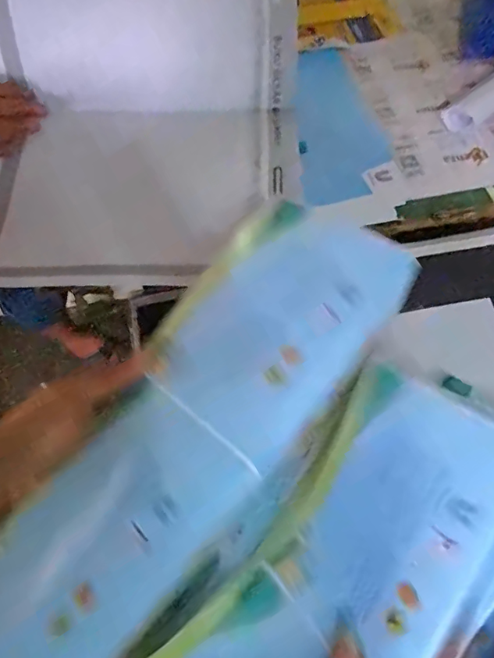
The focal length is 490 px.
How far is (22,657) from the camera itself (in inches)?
10.65

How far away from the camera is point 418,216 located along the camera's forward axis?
48.9 centimetres

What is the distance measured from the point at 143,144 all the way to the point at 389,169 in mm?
263

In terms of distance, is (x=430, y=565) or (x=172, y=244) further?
(x=172, y=244)

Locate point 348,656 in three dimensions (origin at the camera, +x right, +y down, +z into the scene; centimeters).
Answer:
(5.1, 16.8, 27.5)

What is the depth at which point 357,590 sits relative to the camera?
11.38 inches

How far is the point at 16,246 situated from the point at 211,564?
1.296 ft

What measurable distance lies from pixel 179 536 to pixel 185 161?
395mm

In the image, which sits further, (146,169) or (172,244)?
(172,244)

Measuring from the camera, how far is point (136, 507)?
300 millimetres

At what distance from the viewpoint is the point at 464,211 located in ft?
1.647

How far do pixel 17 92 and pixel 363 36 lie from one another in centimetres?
44.8

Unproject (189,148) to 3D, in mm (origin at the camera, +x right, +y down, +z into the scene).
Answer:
(-67, -203, 533)

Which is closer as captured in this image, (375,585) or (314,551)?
(375,585)

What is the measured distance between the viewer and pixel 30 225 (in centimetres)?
51.7

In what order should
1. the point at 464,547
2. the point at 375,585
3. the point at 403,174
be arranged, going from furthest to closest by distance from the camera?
the point at 403,174
the point at 375,585
the point at 464,547

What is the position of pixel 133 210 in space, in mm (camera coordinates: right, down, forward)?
(-135, -141, 558)

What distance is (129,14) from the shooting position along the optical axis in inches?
22.85

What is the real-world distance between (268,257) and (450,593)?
20.4cm

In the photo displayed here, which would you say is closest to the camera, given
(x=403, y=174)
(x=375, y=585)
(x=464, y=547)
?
(x=464, y=547)

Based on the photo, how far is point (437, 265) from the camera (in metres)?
0.506

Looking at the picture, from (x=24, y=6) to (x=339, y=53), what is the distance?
38.4 cm

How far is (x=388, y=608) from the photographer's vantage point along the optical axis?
0.271m
